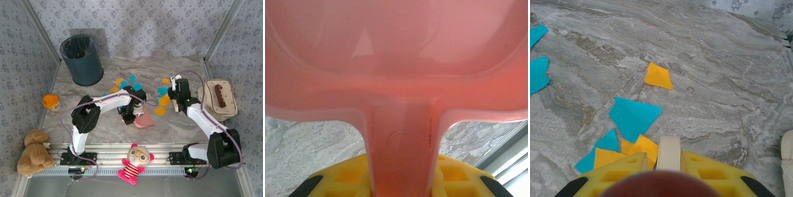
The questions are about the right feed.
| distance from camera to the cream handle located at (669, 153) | 8.5 centimeters |
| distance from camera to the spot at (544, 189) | 19.5 centimeters |
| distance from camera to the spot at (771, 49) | 38.5 centimeters |
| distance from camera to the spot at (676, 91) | 28.8 centimeters |
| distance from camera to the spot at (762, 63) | 35.7 centimeters |
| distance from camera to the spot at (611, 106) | 25.6 centimeters |
